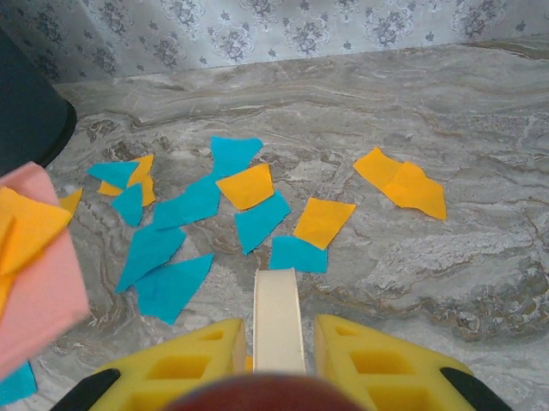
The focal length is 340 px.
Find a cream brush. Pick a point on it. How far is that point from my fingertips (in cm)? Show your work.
Where the fingertips would meet: at (279, 332), depth ≈ 9.3 cm
Cream brush: at (276, 317), depth ≈ 8.8 cm
Forward = object depth − fingertip depth = 8.8 − 9.3 = -0.5 cm
Right of the fingertips ≈ -0.1 cm
Down from the fingertips ≈ -0.6 cm
Distance = √(forward² + right² + down²) = √((-0.5)² + (-0.1)² + (-0.6)²) = 0.8 cm
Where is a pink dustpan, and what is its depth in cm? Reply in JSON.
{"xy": [39, 274], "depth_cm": 18.5}
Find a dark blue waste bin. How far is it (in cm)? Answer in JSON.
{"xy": [26, 111], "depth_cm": 45.4}
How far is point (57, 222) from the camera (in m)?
0.201
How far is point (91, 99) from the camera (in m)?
0.568
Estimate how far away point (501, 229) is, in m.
0.312
